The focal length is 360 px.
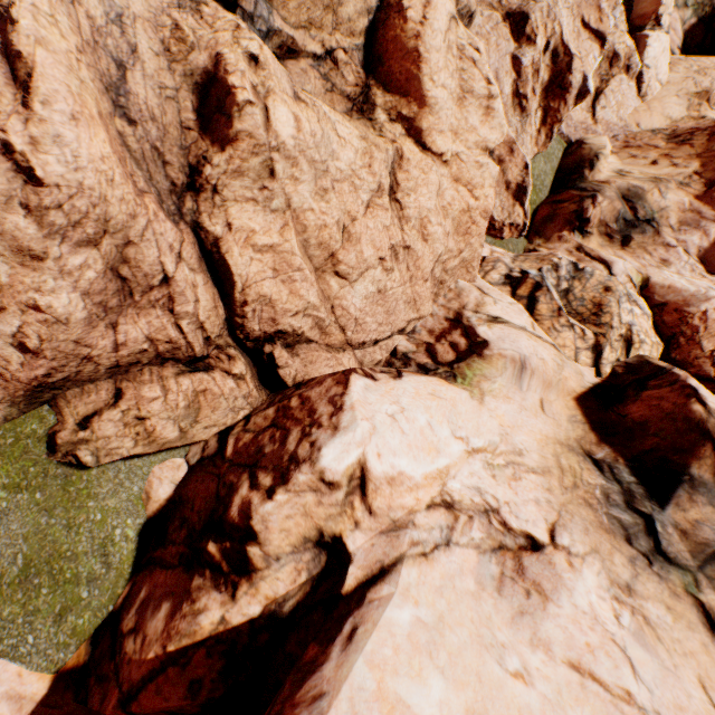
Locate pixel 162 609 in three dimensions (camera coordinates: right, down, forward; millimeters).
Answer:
(-2522, 3259, 4625)

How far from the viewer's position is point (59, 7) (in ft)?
13.8

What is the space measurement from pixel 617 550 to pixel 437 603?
3.18 metres

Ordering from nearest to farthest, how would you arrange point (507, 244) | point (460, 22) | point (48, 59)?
1. point (48, 59)
2. point (460, 22)
3. point (507, 244)

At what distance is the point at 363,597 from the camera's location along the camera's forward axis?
13.5 feet

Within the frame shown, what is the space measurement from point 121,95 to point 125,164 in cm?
92

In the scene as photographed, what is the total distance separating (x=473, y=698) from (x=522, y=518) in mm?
2542

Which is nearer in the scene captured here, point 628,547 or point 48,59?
point 48,59

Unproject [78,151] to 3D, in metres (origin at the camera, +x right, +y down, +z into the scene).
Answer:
(-3.29, -2.43, 4.22)

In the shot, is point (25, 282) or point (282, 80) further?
point (282, 80)

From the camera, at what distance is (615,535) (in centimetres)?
553

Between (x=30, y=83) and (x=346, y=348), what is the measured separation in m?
5.49

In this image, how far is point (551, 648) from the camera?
167 inches

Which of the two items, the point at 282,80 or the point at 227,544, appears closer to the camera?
the point at 227,544

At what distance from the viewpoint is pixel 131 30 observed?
16.1 ft

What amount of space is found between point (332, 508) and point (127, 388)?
3850 mm

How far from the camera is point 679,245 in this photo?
9.59 m

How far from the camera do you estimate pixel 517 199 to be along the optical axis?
9.84 metres

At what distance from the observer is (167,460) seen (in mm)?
6109

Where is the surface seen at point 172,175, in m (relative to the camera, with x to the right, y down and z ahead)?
(-2.90, -2.85, 5.61)

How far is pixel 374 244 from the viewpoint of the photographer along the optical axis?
6875mm

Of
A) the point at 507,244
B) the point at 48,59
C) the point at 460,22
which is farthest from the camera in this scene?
the point at 507,244

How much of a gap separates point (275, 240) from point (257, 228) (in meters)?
0.35
